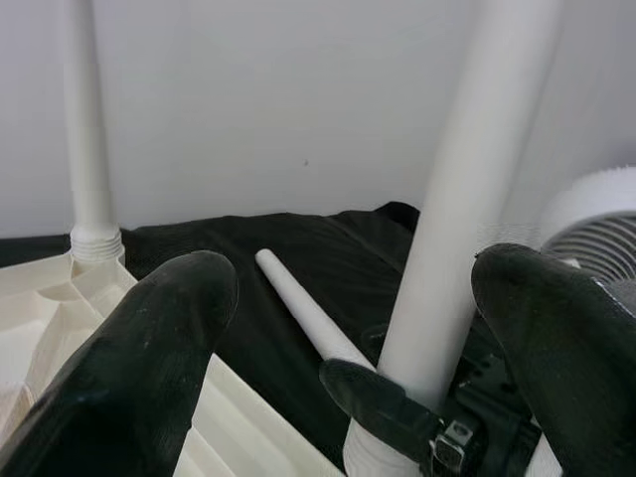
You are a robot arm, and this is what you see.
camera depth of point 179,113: 20.3 inches
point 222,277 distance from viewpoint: 3.6 inches
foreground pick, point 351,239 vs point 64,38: Point 64,38
